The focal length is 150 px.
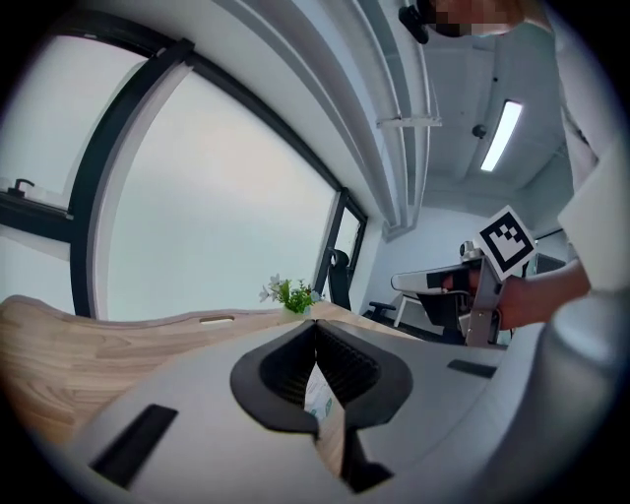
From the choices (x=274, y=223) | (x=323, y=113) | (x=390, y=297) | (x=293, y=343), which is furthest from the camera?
(x=390, y=297)

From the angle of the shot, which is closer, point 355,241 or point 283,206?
point 283,206

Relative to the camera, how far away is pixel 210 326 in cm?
36.9

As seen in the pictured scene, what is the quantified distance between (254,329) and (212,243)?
1.681 ft

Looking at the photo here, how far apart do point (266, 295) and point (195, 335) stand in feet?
0.881

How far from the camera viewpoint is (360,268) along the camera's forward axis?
2295 mm

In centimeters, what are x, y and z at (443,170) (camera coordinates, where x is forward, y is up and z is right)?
(233.9, 166.5, 276.4)

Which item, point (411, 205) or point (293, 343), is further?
point (411, 205)

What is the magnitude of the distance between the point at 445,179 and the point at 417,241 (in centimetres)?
161.7

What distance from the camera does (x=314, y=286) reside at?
1.555 m

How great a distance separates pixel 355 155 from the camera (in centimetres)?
103.3

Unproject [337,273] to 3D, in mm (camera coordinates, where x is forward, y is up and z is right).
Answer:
(1118, -184, 184)

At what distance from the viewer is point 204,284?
2.259 feet

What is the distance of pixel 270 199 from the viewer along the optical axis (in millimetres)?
928

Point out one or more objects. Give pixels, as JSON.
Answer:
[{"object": "pack", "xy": [318, 394]}]

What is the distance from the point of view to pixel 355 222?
2135 millimetres

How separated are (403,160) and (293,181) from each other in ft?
3.252

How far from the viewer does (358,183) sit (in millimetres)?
1361
